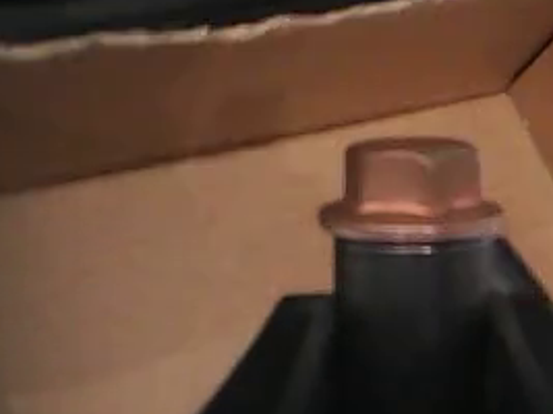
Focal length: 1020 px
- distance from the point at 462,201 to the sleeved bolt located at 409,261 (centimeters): 1.0
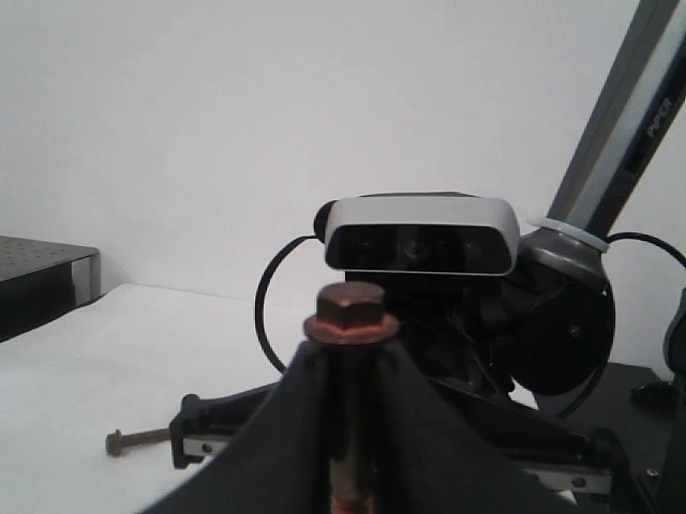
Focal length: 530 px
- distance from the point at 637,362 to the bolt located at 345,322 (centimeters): 76.6
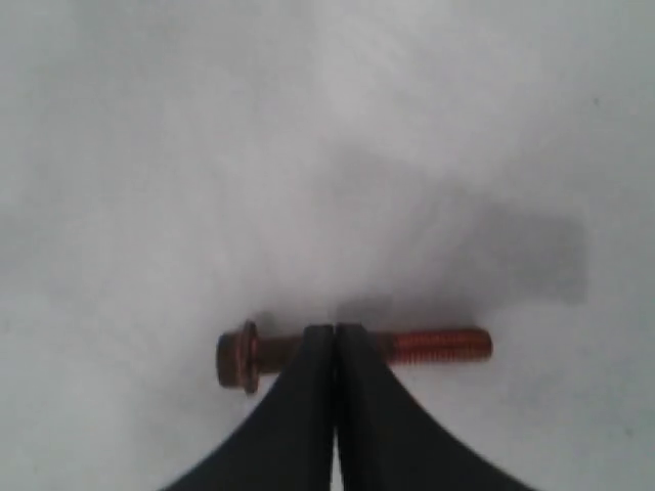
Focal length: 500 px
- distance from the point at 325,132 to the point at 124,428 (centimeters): 10.6
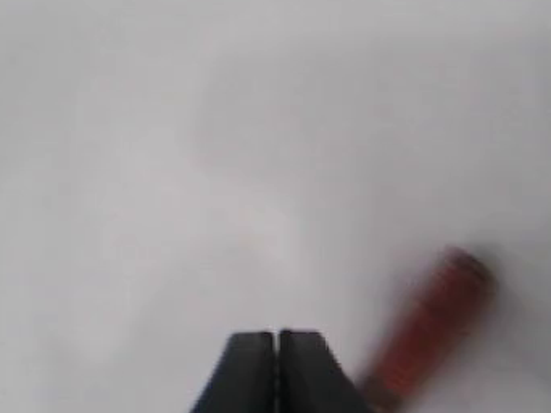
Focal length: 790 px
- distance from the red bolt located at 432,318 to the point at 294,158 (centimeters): 4.3
